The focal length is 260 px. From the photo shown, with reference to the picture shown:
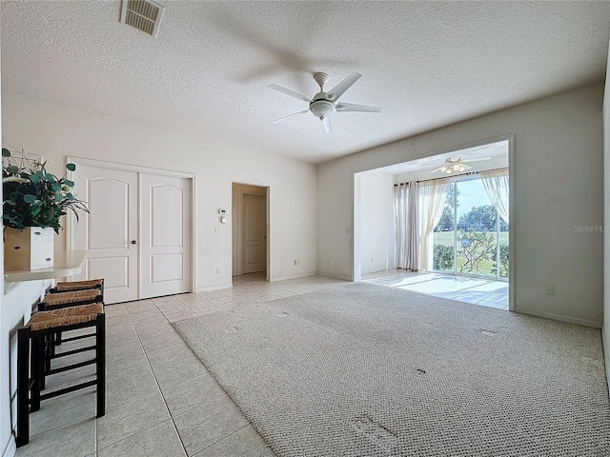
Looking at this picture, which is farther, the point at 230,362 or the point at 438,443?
the point at 230,362

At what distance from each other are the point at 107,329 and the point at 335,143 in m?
4.51

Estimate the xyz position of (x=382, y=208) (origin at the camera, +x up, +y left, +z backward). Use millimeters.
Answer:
(588, -2230, -7465)

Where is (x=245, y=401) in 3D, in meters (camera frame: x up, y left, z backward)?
(-1.17, 0.40, -1.76)

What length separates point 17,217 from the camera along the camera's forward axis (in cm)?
137

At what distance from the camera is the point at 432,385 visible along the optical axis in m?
1.90

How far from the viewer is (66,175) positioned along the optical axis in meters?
3.53

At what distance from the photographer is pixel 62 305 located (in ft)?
6.49

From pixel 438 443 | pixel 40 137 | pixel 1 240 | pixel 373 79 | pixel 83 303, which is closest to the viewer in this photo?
pixel 1 240

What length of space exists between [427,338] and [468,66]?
2.81m

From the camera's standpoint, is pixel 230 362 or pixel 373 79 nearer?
pixel 230 362

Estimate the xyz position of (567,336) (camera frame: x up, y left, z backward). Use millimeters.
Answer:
(-1136, -2757, -2730)

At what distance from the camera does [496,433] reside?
1450mm

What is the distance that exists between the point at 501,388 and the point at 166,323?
134 inches

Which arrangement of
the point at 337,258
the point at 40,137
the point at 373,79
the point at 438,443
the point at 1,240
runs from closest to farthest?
the point at 1,240
the point at 438,443
the point at 373,79
the point at 40,137
the point at 337,258

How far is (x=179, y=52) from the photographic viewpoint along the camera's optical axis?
2439 millimetres

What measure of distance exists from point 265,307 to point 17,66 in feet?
12.5

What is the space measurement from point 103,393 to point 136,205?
3.27m

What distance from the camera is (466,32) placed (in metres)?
2.18

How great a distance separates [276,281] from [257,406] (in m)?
4.08

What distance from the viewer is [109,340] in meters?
2.70

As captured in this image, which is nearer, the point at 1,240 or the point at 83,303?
the point at 1,240

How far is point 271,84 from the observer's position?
2.73 metres
